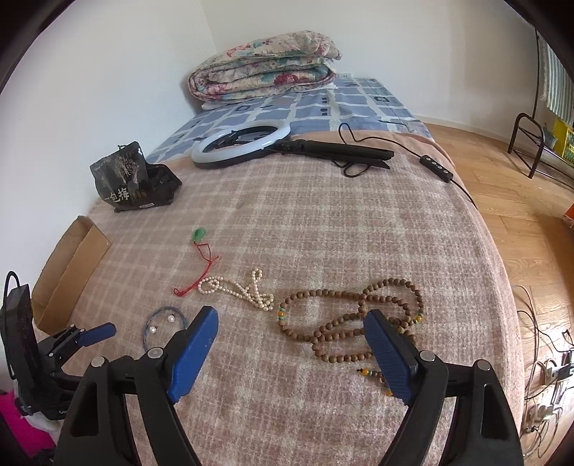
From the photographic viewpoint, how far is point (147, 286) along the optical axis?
0.267 meters

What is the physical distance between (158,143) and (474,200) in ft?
4.668

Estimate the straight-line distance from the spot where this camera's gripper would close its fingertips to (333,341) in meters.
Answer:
0.086

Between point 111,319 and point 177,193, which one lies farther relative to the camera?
point 177,193

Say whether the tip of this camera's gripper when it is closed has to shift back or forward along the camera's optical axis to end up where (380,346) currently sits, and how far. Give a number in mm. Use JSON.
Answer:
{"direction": "back", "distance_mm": 38}

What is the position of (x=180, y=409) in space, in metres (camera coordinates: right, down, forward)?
(-0.111, 0.165, 0.160)

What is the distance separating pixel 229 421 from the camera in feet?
0.502

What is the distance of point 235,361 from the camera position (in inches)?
7.46

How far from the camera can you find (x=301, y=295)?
0.217 metres

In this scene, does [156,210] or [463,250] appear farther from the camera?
[156,210]

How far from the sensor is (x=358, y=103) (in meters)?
0.659

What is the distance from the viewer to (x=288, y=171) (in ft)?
1.218

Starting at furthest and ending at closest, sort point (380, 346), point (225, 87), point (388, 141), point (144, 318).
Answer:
point (225, 87) > point (388, 141) > point (144, 318) > point (380, 346)

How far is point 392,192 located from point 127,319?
0.426 metres

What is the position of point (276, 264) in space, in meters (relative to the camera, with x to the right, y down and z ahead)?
(-0.013, 0.018, 0.252)

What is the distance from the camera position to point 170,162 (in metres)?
0.539

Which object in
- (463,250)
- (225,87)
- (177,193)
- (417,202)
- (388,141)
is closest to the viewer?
(463,250)

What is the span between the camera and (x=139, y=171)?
334mm

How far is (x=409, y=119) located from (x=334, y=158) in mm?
398

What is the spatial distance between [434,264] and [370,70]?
1.469 m

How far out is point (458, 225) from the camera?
0.232 m

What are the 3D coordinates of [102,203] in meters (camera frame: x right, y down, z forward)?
(-0.598, -0.147, 0.510)

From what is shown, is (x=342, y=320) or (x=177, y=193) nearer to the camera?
(x=342, y=320)

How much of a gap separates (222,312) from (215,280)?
45mm

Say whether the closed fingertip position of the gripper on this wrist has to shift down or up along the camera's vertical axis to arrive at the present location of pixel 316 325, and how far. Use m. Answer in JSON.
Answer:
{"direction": "down", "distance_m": 0.036}

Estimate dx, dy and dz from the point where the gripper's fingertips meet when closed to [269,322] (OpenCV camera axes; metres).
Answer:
(-0.020, 0.036, 0.081)

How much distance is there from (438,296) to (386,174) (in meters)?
0.224
